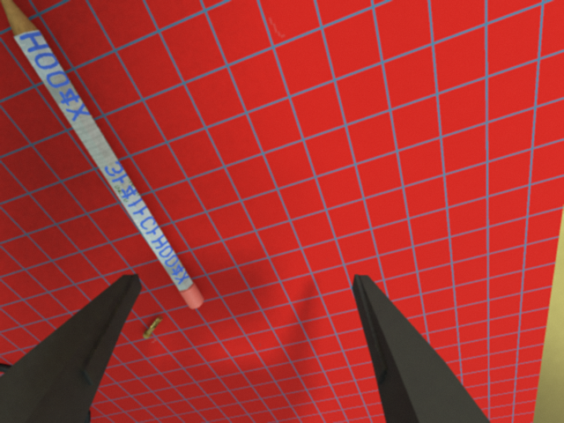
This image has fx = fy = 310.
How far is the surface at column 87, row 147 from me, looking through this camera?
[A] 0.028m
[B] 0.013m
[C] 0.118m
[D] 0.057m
C
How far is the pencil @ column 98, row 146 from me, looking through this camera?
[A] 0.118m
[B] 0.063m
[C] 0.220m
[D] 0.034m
A
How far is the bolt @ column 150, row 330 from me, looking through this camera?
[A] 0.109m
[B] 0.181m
B
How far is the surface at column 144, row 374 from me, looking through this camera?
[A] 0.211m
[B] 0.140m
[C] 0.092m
A
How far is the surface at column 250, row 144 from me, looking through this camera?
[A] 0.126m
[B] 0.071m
A
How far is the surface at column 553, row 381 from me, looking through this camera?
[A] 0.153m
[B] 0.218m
B
